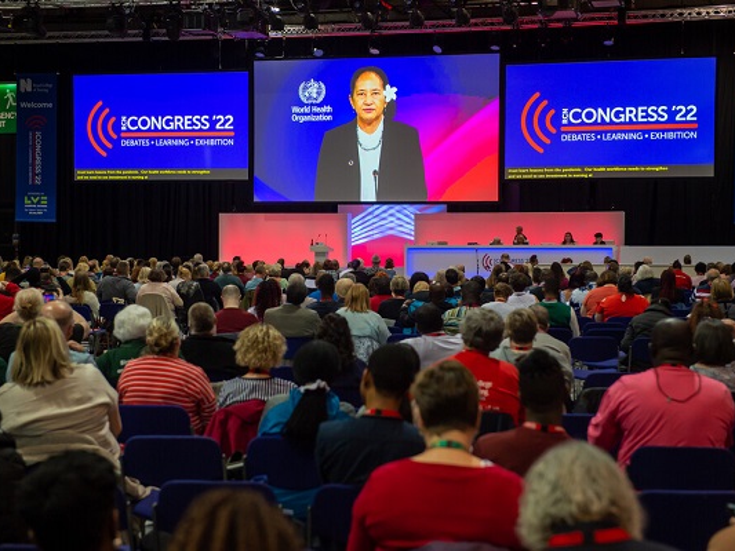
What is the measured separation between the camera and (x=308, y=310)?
834 centimetres

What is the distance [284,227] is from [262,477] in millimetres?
17888

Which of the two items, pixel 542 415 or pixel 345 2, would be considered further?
pixel 345 2

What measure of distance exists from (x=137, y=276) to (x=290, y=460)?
9.56 metres

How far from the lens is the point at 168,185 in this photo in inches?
912

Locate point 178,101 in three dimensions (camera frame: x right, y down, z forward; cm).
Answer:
(-376, -347, 2039)

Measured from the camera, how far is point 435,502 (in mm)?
2609

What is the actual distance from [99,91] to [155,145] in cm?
161

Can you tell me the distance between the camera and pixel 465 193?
19413 mm

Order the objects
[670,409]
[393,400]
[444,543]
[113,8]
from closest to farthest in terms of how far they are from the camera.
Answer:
1. [444,543]
2. [393,400]
3. [670,409]
4. [113,8]

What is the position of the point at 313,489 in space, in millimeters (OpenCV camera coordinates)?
(-219, 872, 4165)

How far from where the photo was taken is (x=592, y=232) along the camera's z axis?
798 inches

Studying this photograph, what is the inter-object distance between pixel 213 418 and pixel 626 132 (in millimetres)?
14882

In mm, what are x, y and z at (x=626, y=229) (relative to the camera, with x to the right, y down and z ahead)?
(5230, -932, 20632)

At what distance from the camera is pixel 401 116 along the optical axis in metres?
19.6

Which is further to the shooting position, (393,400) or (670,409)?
(670,409)

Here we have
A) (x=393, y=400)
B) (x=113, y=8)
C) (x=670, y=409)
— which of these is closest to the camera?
(x=393, y=400)

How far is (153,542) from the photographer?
12.7 ft

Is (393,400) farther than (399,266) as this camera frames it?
No

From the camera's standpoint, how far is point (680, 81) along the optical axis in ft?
59.5

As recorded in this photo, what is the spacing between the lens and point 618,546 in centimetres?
195

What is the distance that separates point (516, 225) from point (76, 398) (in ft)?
56.6

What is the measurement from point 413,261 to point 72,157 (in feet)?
30.6
